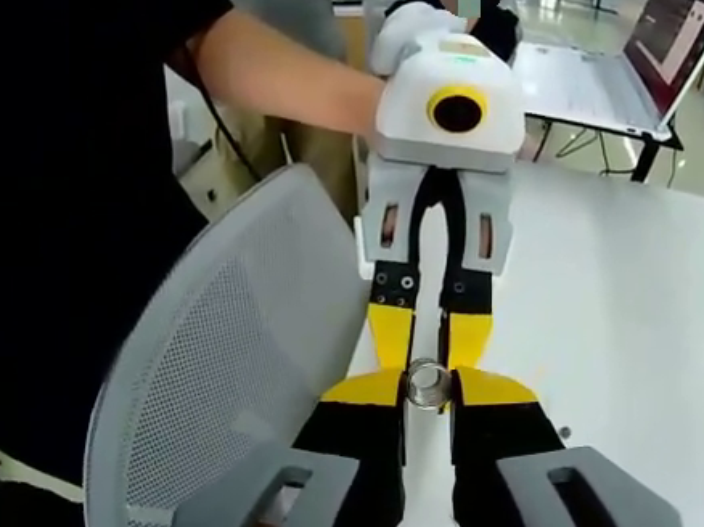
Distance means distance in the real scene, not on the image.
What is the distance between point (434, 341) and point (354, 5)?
6.841 ft

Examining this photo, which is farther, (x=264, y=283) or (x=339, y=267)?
(x=339, y=267)

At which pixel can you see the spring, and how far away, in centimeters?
(426,384), 11.6 centimeters

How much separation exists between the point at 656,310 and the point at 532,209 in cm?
23.8

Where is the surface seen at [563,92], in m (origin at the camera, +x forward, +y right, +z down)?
(0.394, 0.313, -0.257)

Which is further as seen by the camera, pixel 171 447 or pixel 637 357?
pixel 637 357

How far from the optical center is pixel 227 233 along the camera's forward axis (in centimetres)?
27.3

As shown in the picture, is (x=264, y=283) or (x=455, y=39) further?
(x=264, y=283)

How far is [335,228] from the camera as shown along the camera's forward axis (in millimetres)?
361

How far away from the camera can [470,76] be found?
4.89 inches

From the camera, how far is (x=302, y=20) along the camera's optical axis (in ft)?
1.91

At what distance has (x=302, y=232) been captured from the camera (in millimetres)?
328

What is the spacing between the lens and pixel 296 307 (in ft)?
1.07

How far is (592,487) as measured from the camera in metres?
0.04

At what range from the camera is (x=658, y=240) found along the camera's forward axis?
36.3 centimetres

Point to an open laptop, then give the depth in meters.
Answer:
(646, 52), 0.327 meters

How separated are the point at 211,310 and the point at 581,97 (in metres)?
0.55

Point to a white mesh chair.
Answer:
[227, 357]

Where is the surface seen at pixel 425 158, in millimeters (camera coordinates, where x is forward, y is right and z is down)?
(170, 38, -55)

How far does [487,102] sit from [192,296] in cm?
24.8
